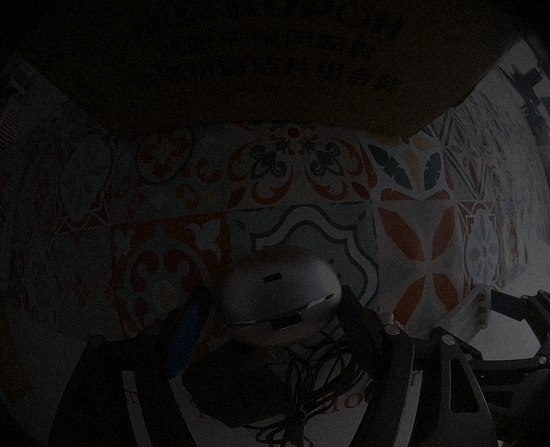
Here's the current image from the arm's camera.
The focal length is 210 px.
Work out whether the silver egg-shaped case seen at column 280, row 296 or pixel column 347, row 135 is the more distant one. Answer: pixel column 347, row 135
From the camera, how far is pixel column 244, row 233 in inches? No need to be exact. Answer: 5in
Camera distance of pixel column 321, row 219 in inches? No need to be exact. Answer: 5in
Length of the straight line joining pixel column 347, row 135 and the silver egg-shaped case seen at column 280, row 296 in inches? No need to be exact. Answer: 4in
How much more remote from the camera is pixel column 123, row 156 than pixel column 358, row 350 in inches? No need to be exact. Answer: 2in
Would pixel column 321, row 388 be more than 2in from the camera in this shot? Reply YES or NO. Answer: YES
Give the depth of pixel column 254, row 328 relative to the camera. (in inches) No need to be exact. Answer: 4in
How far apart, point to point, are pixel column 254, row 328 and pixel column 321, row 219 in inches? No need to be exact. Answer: 3in
